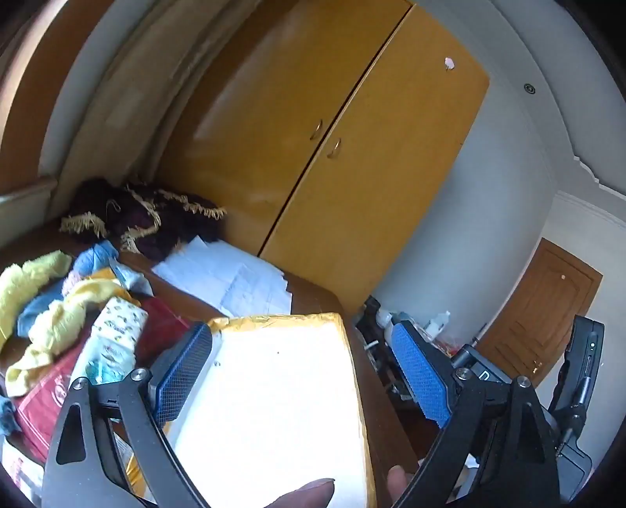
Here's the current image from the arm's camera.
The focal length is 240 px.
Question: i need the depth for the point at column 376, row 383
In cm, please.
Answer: About 45.0 cm

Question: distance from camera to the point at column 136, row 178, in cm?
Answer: About 51.3 cm

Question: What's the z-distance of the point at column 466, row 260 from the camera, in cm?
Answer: About 160.2 cm

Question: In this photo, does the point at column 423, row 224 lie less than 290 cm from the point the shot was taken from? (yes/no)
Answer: Yes

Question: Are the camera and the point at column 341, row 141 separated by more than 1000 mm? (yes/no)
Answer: No

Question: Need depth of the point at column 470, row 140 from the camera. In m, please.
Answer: About 1.274 m

